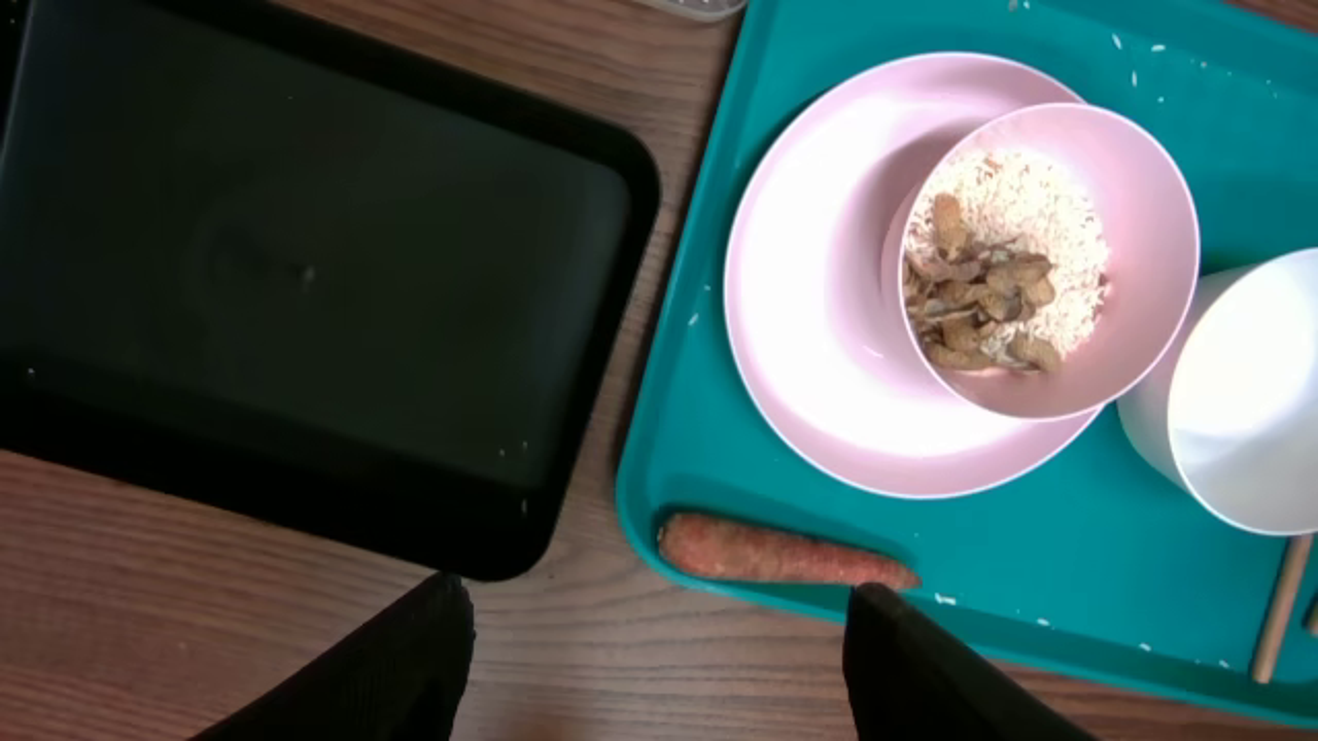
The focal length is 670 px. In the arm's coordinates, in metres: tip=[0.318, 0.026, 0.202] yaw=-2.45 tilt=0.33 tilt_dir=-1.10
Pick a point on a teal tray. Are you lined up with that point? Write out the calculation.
Teal tray: pixel (1108, 587)
Going straight down, the gripper lands at: (625, 385)
Offset right in the image ≈ 0.242 m
Offset up in the image ≈ -0.102 m
Image right, in the arm's axes = (cos(yaw), sin(yaw)) = (cos(-2.45), sin(-2.45)) = (-0.770, -0.638)
Image up, in the arm's axes = (-sin(yaw), cos(yaw)) = (0.638, -0.770)
Move = offset right × image right + offset up × image up = 0.242 × (-0.770, -0.638) + (-0.102) × (0.638, -0.770) = (-0.251, -0.076) m
Target = tip + move = (0.318, 0.026) + (-0.251, -0.076) = (0.067, -0.050) m
Length of the move = √((-0.251)² + (-0.076)²) = 0.262 m
Lined up (within 0.02 m)? 0.262 ≥ 0.02, so no
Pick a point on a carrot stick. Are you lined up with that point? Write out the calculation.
Carrot stick: pixel (715, 548)
Going straight down, the gripper lands at: (625, 385)
Offset right in the image ≈ 0.038 m
Offset up in the image ≈ -0.067 m
Image right, in the arm's axes = (cos(yaw), sin(yaw)) = (cos(-2.45), sin(-2.45)) = (-0.770, -0.638)
Image up, in the arm's axes = (-sin(yaw), cos(yaw)) = (0.638, -0.770)
Move = offset right × image right + offset up × image up = 0.038 × (-0.770, -0.638) + (-0.067) × (0.638, -0.770) = (-0.072, 0.027) m
Target = tip + move = (0.318, 0.026) + (-0.072, 0.027) = (0.246, 0.053) m
Length of the move = √((-0.072)² + 0.027²) = 0.077 m
Lined up (within 0.02 m)? 0.077 ≥ 0.02, so no
